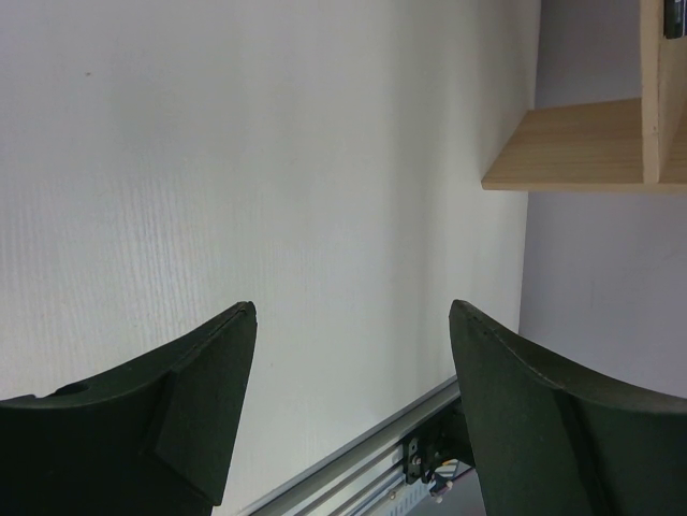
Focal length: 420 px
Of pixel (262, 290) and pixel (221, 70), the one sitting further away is pixel (262, 290).
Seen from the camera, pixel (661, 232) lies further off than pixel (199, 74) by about 355 mm.
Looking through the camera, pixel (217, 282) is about 326 mm away.
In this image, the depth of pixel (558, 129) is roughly 617 mm.
